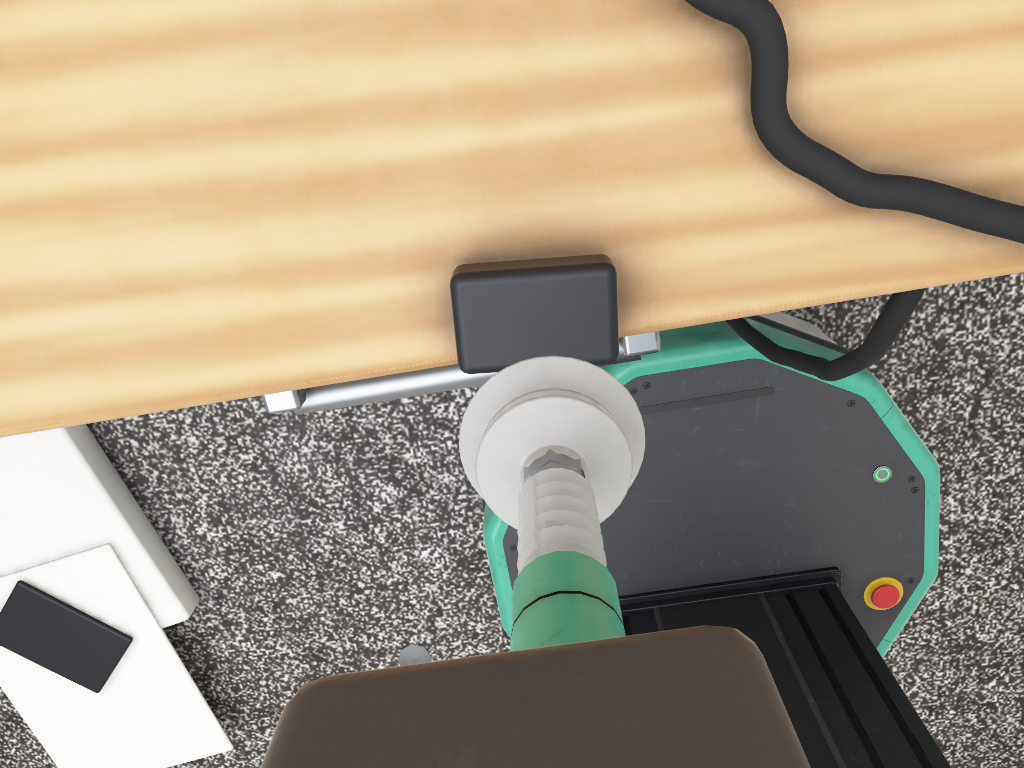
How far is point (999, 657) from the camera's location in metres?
1.303

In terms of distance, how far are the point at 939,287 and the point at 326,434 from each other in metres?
0.893

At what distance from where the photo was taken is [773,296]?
0.351 meters

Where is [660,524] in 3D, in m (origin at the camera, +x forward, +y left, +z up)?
(0.932, -0.176, -0.167)

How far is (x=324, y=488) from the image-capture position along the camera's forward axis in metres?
1.201

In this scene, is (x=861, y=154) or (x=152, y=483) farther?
(x=152, y=483)

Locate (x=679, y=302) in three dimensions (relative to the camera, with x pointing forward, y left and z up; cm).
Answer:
(35.2, -7.5, 3.7)

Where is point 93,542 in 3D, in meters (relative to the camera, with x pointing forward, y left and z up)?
(1.174, 0.625, -0.237)

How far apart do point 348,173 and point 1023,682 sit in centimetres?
147.9

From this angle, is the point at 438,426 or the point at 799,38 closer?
the point at 799,38

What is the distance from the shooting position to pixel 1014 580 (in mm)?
1249

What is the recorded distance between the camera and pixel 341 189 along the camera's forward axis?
0.336 metres

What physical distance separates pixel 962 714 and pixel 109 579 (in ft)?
4.644

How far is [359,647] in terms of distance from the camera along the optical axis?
1306 mm

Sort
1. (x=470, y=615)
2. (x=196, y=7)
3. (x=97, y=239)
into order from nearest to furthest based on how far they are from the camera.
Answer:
(x=196, y=7) < (x=97, y=239) < (x=470, y=615)

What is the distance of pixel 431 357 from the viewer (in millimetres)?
364

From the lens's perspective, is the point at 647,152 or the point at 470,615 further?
the point at 470,615

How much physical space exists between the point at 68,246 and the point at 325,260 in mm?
113

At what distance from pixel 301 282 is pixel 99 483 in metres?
0.959

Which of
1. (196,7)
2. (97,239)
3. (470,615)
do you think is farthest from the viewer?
(470,615)

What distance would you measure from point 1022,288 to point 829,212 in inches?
36.86

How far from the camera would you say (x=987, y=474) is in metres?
1.183

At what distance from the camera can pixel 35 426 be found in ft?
1.242
